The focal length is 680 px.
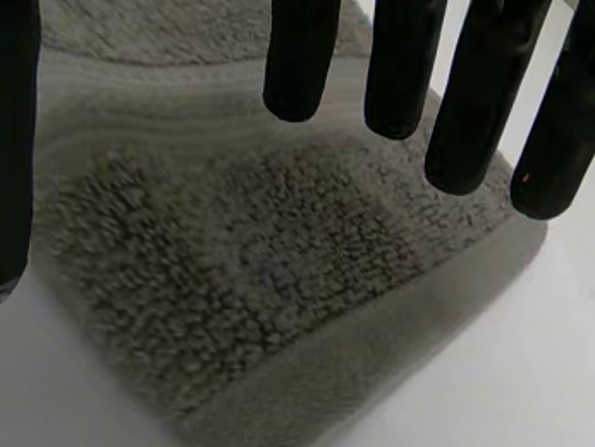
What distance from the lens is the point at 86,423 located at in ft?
0.404

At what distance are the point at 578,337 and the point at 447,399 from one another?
8.5 cm

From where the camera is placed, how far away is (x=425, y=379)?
0.182 meters

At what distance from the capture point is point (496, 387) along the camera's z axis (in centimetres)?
19.6

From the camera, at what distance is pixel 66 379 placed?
4.99 inches

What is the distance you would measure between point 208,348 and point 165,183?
4.5 cm

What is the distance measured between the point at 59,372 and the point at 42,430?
0.012m

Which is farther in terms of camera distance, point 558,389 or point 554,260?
point 554,260

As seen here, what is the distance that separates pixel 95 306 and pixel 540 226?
0.202 meters

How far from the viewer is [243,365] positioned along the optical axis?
0.496ft

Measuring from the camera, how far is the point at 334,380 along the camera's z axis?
16.3 centimetres

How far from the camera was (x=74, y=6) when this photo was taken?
0.629ft

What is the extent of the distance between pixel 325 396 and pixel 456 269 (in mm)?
81

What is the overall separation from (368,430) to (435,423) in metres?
0.024

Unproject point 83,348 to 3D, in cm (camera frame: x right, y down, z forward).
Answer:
(-4.2, 2.5, 13.3)

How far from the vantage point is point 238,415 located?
142 millimetres

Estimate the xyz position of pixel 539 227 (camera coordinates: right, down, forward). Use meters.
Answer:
(0.100, 0.002, 0.280)

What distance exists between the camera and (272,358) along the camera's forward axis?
0.157 meters

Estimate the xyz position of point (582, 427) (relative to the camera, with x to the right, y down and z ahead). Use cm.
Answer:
(8.9, 6.4, 20.7)
